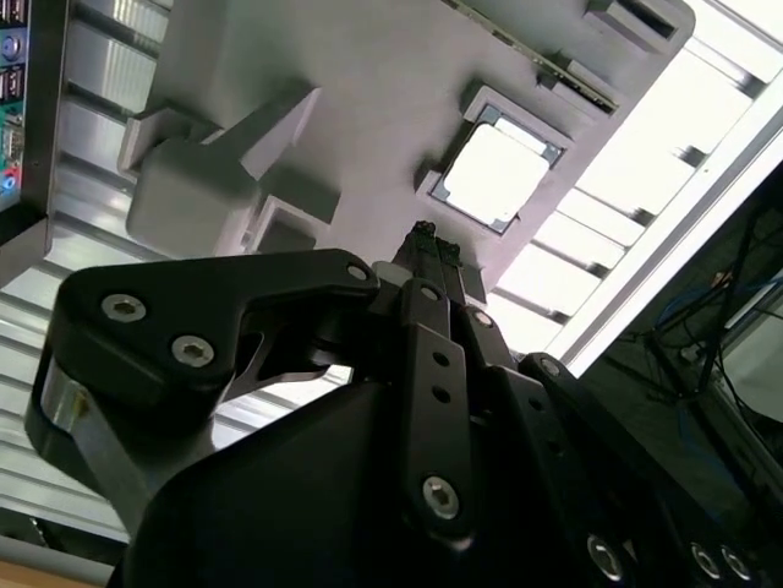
how wide the cpu is? Report lengths in mm. No need to be exact. Return JSON.
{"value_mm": 44}

